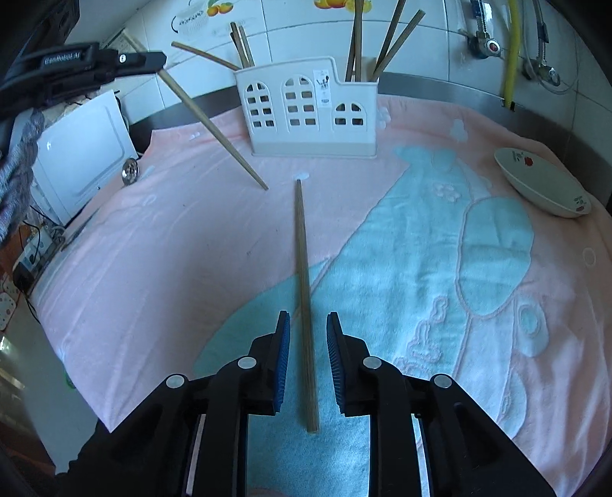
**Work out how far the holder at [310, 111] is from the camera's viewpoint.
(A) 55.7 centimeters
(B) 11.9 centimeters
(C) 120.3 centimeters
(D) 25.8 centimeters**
(D) 25.8 centimeters

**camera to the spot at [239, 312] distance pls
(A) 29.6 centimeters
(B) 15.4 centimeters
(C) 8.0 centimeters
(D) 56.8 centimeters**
(B) 15.4 centimeters

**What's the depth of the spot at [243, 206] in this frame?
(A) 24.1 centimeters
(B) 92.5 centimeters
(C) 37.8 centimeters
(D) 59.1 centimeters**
(A) 24.1 centimeters

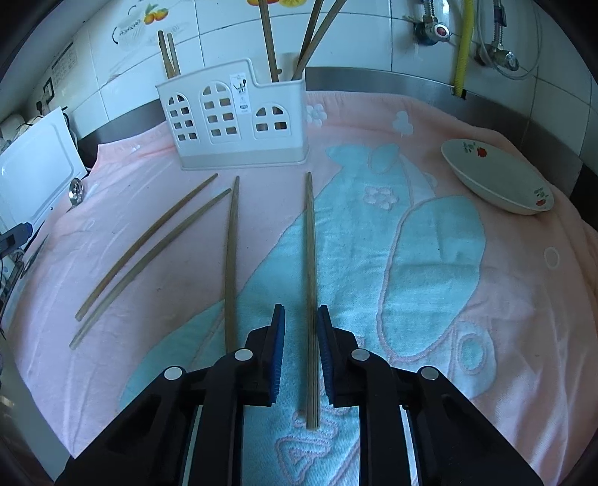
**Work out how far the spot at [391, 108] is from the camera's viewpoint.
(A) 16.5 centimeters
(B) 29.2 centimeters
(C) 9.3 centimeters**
(B) 29.2 centimeters

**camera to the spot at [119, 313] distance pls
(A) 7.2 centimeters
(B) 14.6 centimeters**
(B) 14.6 centimeters

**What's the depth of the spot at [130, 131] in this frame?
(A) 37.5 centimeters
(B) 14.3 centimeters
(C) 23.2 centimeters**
(A) 37.5 centimeters

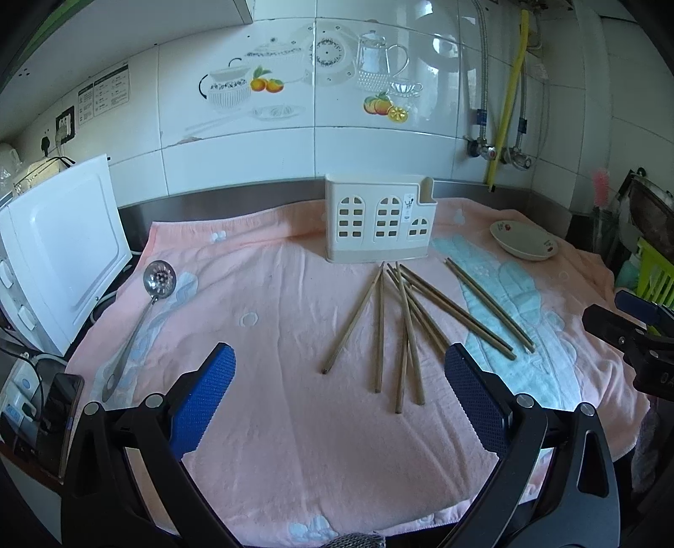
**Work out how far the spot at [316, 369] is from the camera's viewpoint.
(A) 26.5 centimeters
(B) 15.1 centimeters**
(A) 26.5 centimeters

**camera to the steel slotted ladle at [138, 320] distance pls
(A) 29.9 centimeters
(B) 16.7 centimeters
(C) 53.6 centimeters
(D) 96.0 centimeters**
(A) 29.9 centimeters

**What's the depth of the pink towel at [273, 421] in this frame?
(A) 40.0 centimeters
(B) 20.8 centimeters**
(B) 20.8 centimeters

